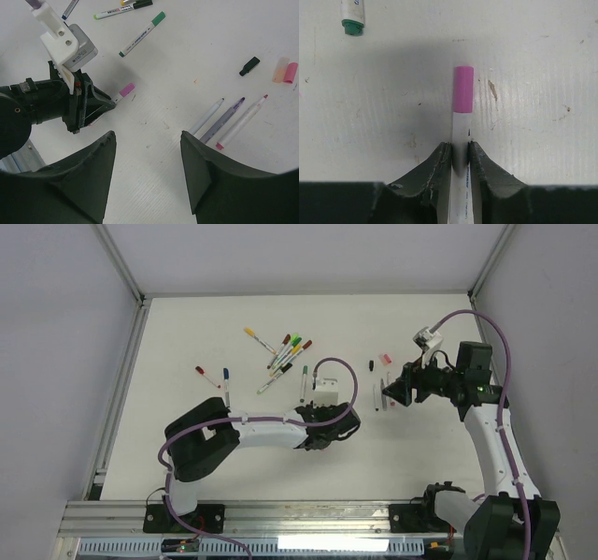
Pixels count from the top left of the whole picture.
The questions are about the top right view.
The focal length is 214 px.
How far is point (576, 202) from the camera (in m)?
0.032
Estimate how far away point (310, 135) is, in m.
0.147
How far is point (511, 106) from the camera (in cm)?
15.1
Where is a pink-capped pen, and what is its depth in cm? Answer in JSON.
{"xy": [461, 130], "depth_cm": 14.2}
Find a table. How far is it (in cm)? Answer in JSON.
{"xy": [558, 124], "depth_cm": 15.4}
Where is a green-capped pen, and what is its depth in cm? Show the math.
Position in the image: (352, 10)
Opposite edges: (341, 12), (364, 12)
Size in the image = 364 − 341 = 23 px
Physical size ≈ 1.4 cm
Distance = focal length × physical size / size in the image = 214 × 1.4 / 23 = 13.0 cm
